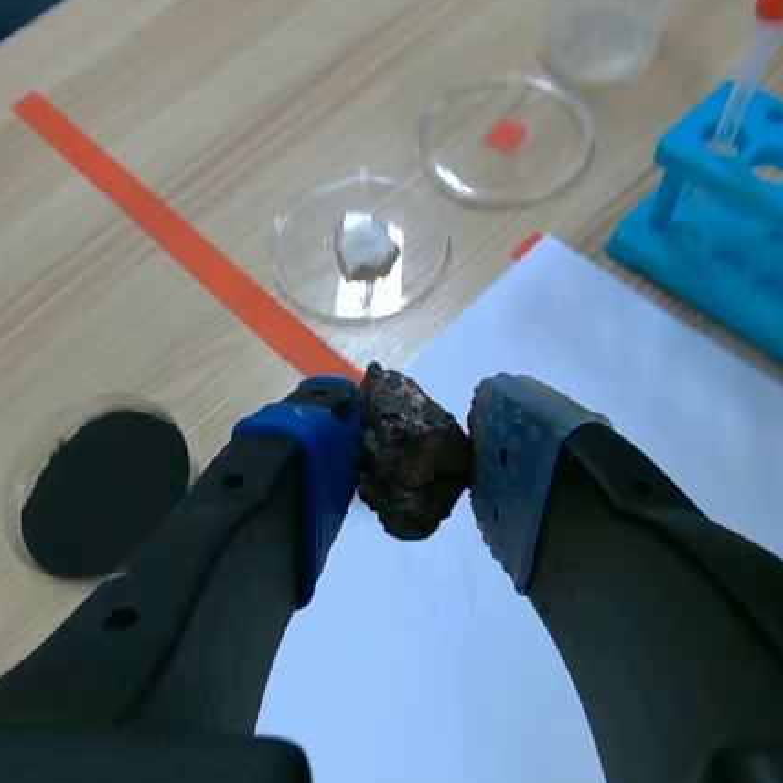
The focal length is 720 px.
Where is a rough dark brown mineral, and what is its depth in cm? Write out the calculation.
Position in the image: (408, 478)
Opposite edges: (414, 539), (417, 385)
Span in pixels = √((417 - 414)² + (539 - 385)²) = 154 px
True span ≈ 2.9 cm
Distance from the camera = focal length × true span / span in pixels = 720 × 2.9 / 154 = 13.6 cm
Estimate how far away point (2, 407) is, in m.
0.35
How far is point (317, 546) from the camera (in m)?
0.12
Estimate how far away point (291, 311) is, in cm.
35.6
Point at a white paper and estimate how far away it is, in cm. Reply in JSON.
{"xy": [730, 438], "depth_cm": 29.7}
